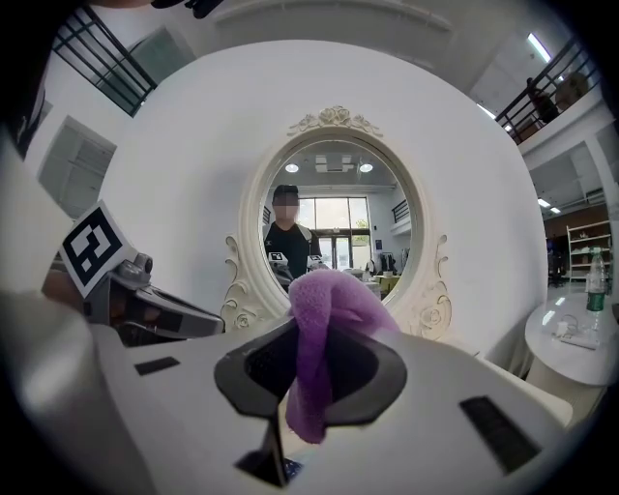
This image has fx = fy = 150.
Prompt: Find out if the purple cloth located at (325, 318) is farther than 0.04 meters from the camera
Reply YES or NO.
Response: YES

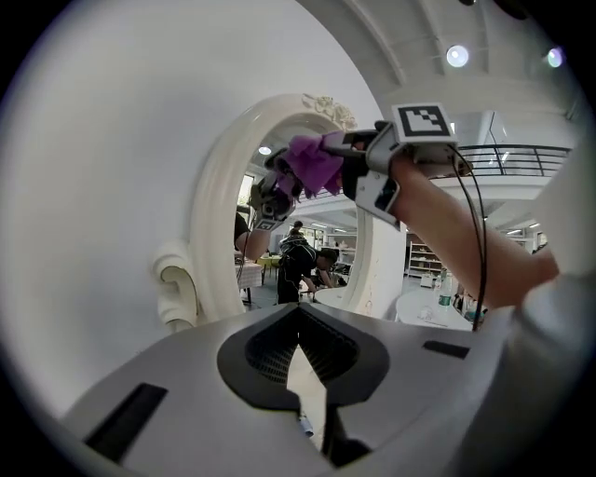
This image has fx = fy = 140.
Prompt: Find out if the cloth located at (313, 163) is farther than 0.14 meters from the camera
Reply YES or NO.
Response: YES

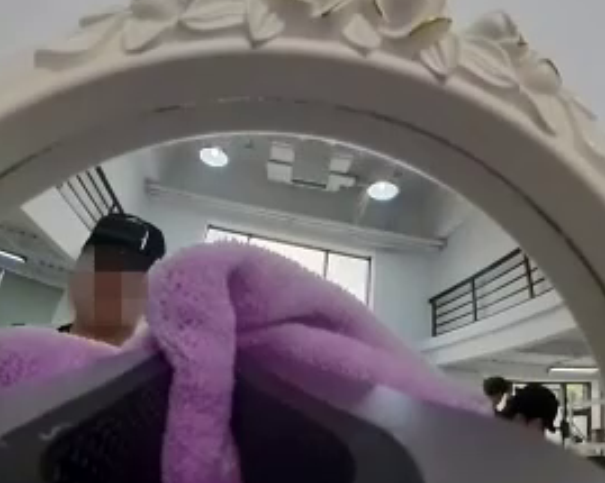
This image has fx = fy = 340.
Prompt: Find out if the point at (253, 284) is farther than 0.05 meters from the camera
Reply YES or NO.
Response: YES

